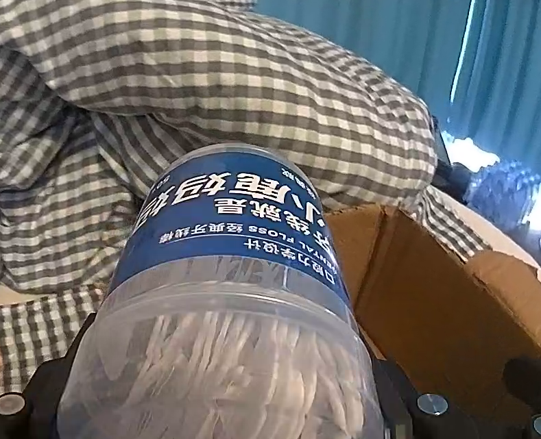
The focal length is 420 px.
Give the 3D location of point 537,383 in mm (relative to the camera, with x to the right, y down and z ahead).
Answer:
(114, 68, 142)

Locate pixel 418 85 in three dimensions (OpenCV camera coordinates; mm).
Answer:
(792, -694, 2055)

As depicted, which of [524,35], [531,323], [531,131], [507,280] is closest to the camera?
[531,323]

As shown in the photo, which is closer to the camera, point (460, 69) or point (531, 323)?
point (531, 323)

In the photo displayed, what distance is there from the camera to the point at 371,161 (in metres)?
0.345

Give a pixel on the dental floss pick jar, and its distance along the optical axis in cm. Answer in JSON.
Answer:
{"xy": [227, 348], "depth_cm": 6.1}

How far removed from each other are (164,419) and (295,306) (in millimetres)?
28

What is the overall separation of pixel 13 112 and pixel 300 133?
0.874ft

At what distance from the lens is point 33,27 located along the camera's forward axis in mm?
276

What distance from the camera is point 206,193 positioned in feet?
0.322

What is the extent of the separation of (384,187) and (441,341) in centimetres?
14.3

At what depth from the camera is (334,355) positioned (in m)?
0.068

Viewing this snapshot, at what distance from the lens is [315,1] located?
4.852 feet

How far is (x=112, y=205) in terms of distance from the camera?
0.419 m

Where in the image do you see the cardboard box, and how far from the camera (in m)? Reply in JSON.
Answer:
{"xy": [441, 293], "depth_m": 0.328}

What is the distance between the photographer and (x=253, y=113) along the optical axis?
311mm

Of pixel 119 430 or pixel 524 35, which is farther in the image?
pixel 524 35

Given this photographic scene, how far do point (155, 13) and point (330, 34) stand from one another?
4.903ft

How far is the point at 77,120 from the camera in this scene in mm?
418
